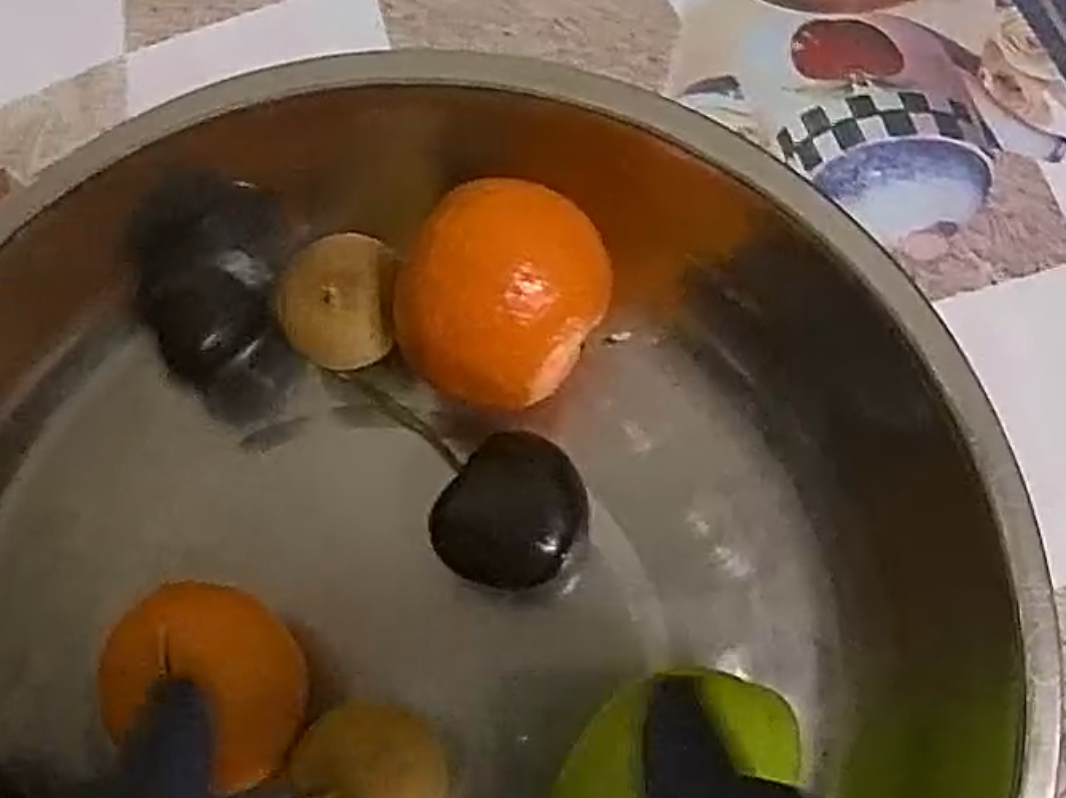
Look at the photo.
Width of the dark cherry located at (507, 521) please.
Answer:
Approx. 2.4 cm
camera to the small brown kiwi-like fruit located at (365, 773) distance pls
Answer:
Approx. 15.3 cm
